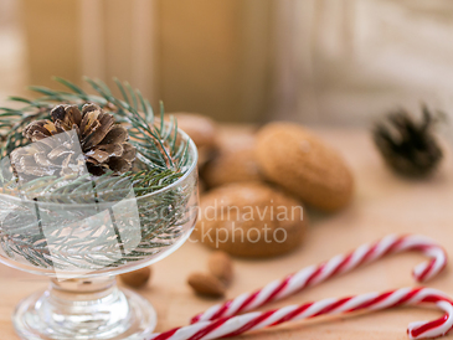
Input: which one is more distant point (113, 236) or the red and white candy cane at (330, 272)
Output: red and white candy cane at (330, 272)
Input: which one is more distant the pine cone at (68, 158) or point (243, 279)
Output: point (243, 279)
Input: which one is more distant point (443, 40) or the glass dessert bowl
Output: point (443, 40)
Input: What depth would a depth sensor at the camera report for point (92, 231), in m? Leave out the unit.
Output: 0.379
Input: How much distance lies between the red and white candy cane at (330, 272) and the glass dessert bowl at (81, 247), point to point, in m? Leave out the unit.
Output: 0.147
